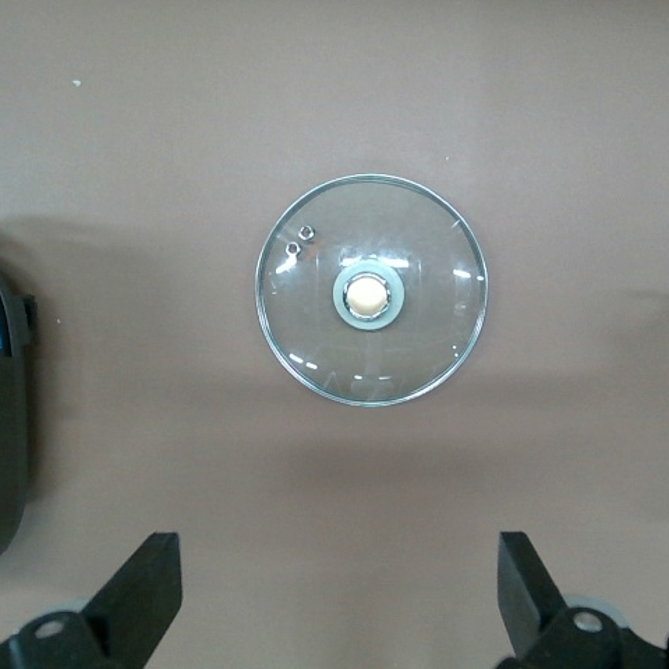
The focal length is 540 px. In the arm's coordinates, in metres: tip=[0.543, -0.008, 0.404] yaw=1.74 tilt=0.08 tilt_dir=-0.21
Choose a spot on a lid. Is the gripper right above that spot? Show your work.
Lid: pixel (372, 278)
Spot straight below the gripper: (377, 335)
Error right in the image: about -0.002 m
Error up in the image: about 0.062 m
Image right, in the arm's axes = (cos(yaw), sin(yaw)) = (cos(1.74), sin(1.74)) = (-0.168, 0.986)
Image up, in the arm's axes = (-sin(yaw), cos(yaw)) = (-0.986, -0.168)
Move = error right * image right + error up * image up = -0.002 * (-0.168, 0.986) + 0.062 * (-0.986, -0.168) = (-0.061, -0.012) m
New position = tip + move = (0.543, -0.008) + (-0.061, -0.012) = (0.482, -0.020) m
Length of the move = sqrt((-0.061)^2 + (-0.012)^2) = 0.062 m
Lined up (within 0.02 m)? 0.062 >= 0.02, so no
